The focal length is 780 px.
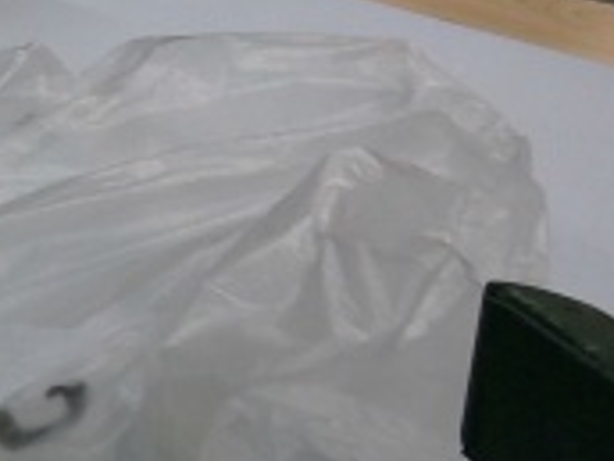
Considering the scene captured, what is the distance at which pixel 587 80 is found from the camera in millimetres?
371

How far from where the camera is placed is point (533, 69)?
0.377m

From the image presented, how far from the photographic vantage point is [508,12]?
46.2cm

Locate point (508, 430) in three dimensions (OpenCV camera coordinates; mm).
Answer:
(24, 24, 98)

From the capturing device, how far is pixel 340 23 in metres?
0.400

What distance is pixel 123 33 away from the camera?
1.251 feet

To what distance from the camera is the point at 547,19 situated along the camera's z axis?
45.7 cm

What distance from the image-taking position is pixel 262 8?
40.7cm

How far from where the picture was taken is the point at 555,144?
33.8cm

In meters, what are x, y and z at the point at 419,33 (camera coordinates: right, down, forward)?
(0.050, -0.092, 0.396)

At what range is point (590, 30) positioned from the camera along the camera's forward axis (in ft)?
1.480

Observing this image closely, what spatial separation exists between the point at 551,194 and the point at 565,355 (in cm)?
23.6

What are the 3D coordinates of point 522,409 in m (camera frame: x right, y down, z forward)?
(0.024, 0.021, 0.096)
